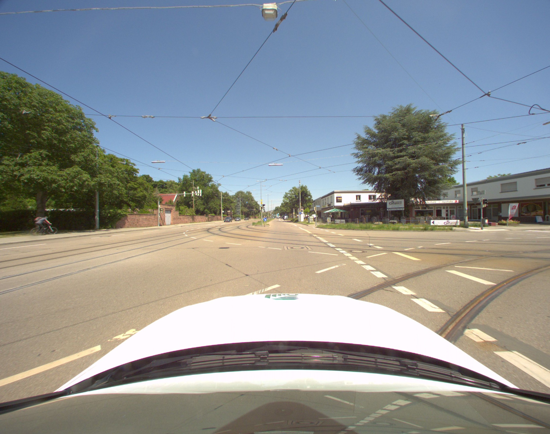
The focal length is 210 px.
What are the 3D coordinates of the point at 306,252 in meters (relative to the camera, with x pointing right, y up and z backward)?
(1.12, -1.47, -8.37)

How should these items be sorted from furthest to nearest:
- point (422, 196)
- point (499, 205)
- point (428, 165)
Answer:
point (499, 205) → point (422, 196) → point (428, 165)

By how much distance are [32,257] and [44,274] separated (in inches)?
169

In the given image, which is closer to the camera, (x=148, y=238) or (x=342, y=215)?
(x=148, y=238)

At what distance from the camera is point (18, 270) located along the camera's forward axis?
5.89 metres

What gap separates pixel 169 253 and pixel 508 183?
1756 inches

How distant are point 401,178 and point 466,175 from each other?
9.44 metres

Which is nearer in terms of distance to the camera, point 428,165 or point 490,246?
point 490,246

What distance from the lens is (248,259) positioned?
6.90m

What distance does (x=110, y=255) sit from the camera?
8.29 metres

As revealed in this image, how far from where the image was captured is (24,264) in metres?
6.59

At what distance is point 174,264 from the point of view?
6.18 meters

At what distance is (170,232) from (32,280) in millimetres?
16114

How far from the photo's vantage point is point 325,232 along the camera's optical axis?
1947 centimetres

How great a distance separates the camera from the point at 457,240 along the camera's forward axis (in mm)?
12026

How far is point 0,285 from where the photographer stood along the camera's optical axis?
4616mm

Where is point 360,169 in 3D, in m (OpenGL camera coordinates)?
(14.37, 8.05, -36.10)

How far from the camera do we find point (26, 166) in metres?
19.1

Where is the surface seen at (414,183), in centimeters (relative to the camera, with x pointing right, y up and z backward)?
(2151, 512, -3271)

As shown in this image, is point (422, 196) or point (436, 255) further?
point (422, 196)

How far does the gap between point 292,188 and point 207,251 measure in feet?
179

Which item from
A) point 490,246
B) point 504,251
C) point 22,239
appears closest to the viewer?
point 504,251

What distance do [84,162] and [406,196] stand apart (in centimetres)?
4060
